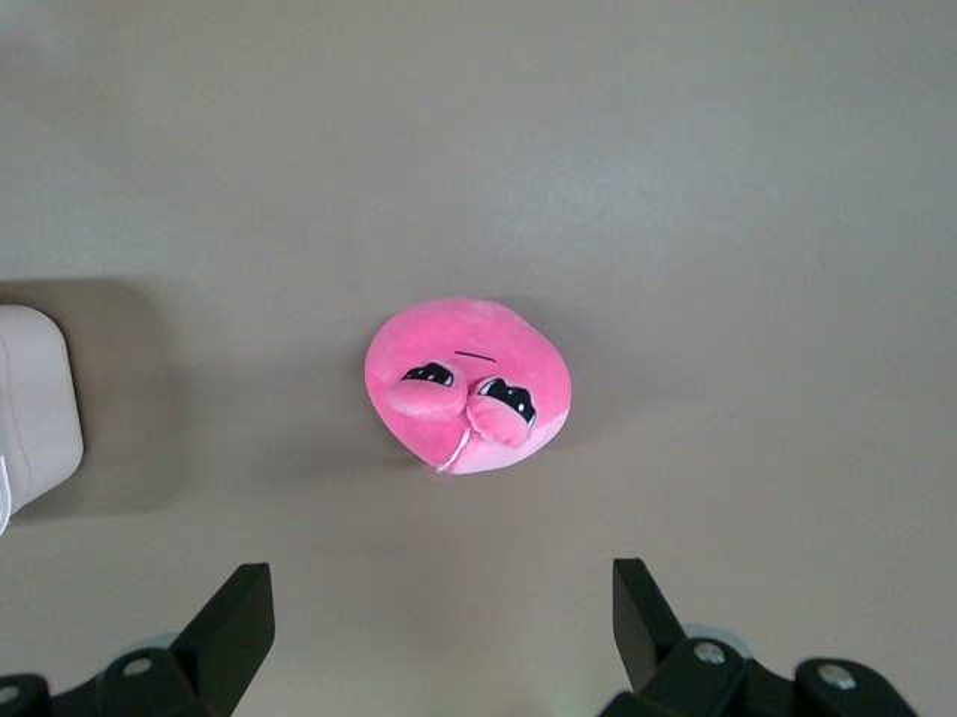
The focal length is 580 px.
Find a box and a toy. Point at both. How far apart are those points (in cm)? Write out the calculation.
Box: at (39, 407), depth ≈ 55.1 cm
Toy: at (467, 386), depth ≈ 44.7 cm
Offset in the image plane ≈ 41.5 cm
Depth offset = 55.1 - 44.7 = 10.4 cm
Distance = √(offset in the image plane² + depth offset²) = √(41.5² + 10.4²) = 42.8 cm
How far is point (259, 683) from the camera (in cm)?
67.5
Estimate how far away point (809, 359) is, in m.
0.59
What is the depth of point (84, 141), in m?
0.58
